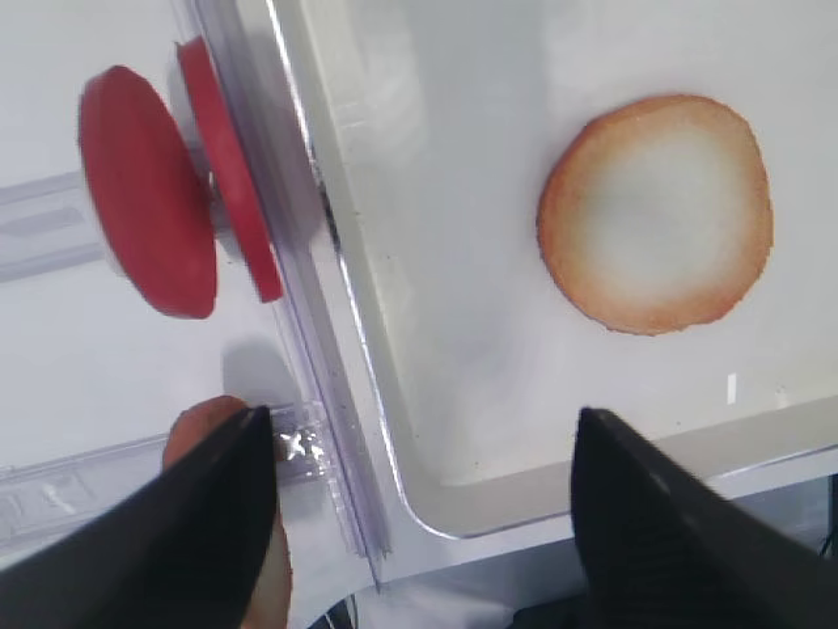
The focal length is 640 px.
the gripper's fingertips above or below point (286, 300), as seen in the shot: below
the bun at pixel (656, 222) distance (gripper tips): 17.4 centimetres
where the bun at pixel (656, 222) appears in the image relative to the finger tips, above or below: above
